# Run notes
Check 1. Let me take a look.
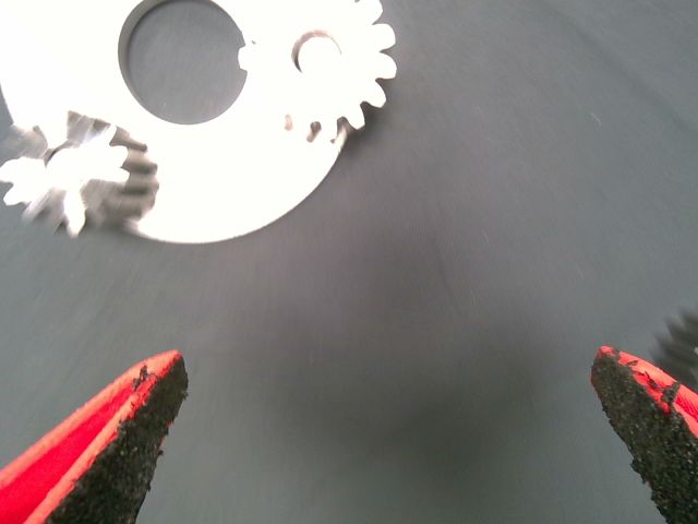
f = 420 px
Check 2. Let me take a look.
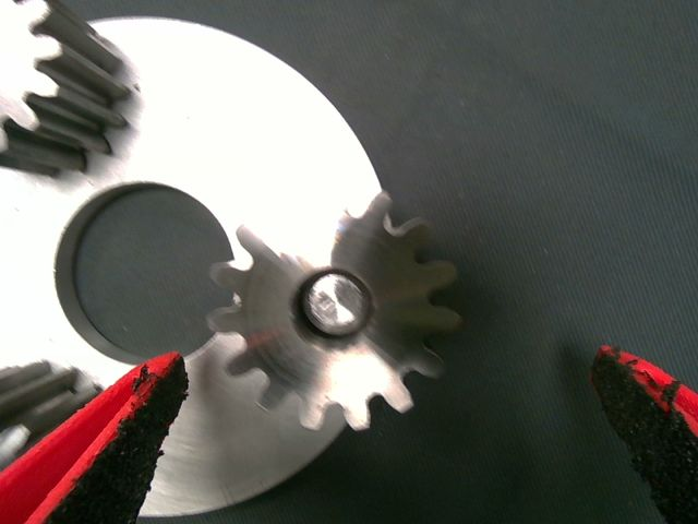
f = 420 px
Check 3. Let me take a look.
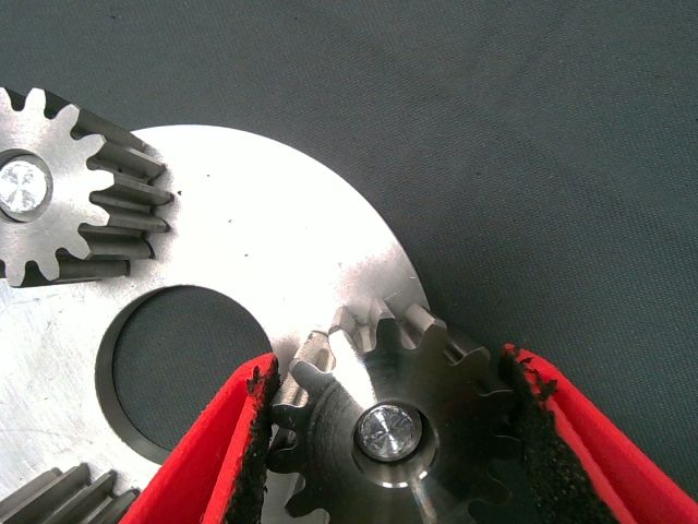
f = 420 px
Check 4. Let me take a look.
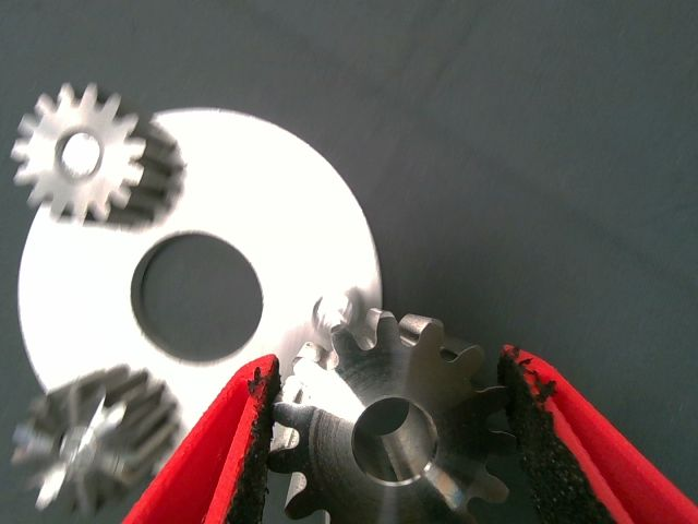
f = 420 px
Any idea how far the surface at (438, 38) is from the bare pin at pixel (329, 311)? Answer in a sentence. The distance separating the surface at (438, 38) and the bare pin at pixel (329, 311) is roughly 11.5 cm.
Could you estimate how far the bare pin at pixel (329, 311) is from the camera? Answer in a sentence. The bare pin at pixel (329, 311) sits 12.6 cm from the camera.
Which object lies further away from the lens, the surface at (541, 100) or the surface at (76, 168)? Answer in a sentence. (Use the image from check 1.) Of the surface at (541, 100) and the surface at (76, 168), the more distant from the viewpoint is the surface at (541, 100).
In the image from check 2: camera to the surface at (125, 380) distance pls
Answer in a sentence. The depth of the surface at (125, 380) is 7.9 cm.
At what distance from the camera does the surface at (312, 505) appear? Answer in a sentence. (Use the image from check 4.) Relative to the camera, the surface at (312, 505) sits at a depth of 7.9 cm.
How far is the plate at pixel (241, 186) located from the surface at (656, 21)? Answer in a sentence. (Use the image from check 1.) The plate at pixel (241, 186) and the surface at (656, 21) sit about 19.0 cm from each other.
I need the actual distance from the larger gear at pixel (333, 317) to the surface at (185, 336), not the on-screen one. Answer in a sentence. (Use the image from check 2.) The estimated distance from the surface at (185, 336) to the larger gear at pixel (333, 317) is 5.7 cm.
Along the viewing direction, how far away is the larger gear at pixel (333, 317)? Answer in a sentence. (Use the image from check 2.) The camera's distance to the larger gear at pixel (333, 317) comes out to 8.7 cm.
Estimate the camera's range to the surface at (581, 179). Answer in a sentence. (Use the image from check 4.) The estimated depth of the surface at (581, 179) from the camera is 16.2 cm.
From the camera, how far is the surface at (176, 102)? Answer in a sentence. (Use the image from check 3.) The surface at (176, 102) has a depth from the camera of 12.0 cm.
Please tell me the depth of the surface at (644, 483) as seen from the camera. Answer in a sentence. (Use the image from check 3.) The surface at (644, 483) has a depth from the camera of 6.0 cm.
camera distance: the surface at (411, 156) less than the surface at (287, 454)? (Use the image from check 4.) No
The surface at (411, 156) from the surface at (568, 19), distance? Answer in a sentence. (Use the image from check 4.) The estimated distance from the surface at (568, 19) to the surface at (411, 156) is 8.1 cm.
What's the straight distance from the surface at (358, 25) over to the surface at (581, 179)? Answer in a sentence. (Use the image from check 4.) As the crow flies, the surface at (358, 25) to the surface at (581, 179) is 10.6 cm.
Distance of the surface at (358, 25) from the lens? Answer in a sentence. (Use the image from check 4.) The estimated depth of the surface at (358, 25) from the camera is 16.4 cm.
